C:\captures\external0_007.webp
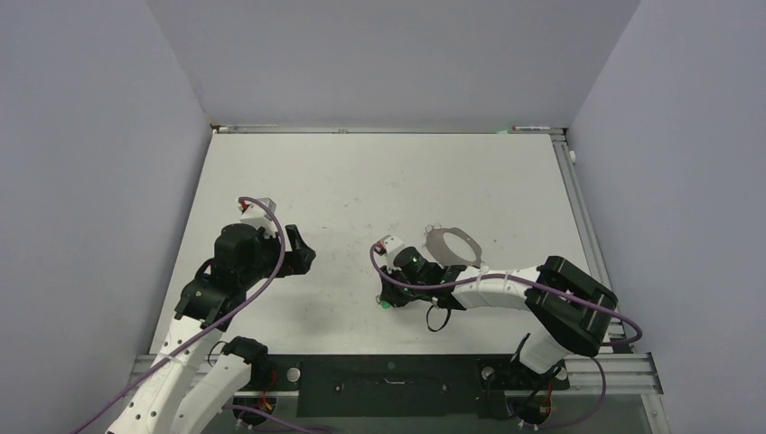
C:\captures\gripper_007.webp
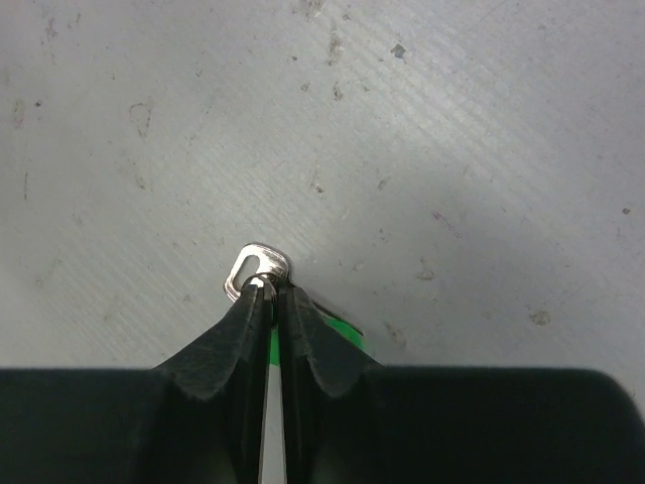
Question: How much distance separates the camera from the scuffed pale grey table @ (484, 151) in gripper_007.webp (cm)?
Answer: Close to 13.9 centimeters.

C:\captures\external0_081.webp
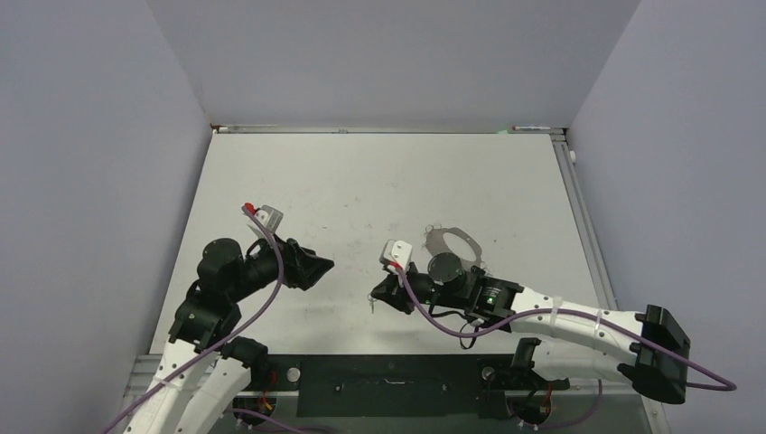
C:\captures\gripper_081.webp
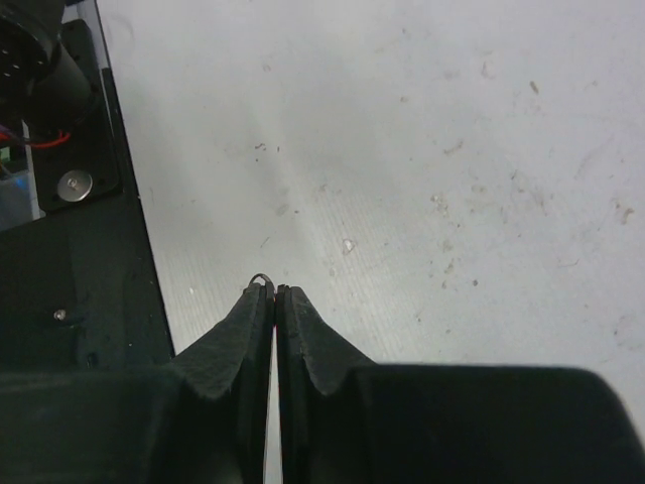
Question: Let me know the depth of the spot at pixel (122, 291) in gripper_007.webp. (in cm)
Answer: Its depth is about 17.2 centimeters.

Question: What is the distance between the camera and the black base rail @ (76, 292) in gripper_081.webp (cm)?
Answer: Depth: 31.9 centimeters.

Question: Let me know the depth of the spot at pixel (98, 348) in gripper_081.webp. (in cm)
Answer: It's roughly 30.6 centimeters from the lens.

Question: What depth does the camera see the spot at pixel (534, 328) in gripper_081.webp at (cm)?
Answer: Around 31.7 centimeters.

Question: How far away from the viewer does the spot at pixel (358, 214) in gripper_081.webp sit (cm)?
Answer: Roughly 34.6 centimeters from the viewpoint.

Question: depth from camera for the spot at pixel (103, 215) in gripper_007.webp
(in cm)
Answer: Roughly 16.9 centimeters.

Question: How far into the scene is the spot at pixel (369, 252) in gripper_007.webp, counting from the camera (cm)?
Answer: It's about 15.0 centimeters away.

